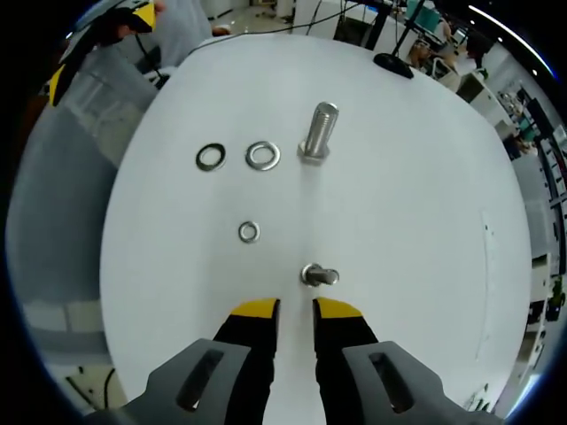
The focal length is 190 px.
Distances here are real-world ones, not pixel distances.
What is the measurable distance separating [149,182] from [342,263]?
8.67 inches

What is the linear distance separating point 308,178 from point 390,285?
136 mm

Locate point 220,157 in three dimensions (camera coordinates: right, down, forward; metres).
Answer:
(-0.073, -0.062, 0.180)

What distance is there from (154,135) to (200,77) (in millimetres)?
134

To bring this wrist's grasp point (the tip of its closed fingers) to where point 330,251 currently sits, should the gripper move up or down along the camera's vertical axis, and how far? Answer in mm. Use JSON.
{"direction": "up", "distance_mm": 31}

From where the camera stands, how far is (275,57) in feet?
0.813

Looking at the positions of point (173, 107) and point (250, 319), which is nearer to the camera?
point (250, 319)

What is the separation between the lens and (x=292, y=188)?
17.7 centimetres

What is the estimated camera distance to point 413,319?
0.150 meters

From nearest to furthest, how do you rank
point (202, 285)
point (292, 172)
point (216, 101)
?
point (202, 285) → point (292, 172) → point (216, 101)

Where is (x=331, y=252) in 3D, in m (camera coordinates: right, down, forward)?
(0.038, 0.033, 0.163)

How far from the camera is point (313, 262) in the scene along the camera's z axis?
160mm

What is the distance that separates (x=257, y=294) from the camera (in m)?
0.148

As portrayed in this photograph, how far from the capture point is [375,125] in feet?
0.707

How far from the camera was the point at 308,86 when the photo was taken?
0.741 ft

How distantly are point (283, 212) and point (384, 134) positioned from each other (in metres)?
0.177

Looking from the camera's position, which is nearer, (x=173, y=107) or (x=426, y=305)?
(x=426, y=305)

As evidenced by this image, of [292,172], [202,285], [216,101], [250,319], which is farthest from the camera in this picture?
[216,101]

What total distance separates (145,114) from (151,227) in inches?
7.61

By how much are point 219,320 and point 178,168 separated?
15.9 cm

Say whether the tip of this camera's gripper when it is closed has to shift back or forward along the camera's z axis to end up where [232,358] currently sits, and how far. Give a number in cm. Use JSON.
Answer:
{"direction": "back", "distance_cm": 7.4}

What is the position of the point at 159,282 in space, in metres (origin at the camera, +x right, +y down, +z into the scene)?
(-0.125, 0.063, 0.140)

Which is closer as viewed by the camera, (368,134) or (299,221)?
(299,221)

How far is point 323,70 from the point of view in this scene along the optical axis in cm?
24.6

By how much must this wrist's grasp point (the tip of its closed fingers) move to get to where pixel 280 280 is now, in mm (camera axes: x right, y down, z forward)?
(-12, -8, 28)

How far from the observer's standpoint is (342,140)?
200 millimetres

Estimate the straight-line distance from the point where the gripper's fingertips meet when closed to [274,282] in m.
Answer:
0.032
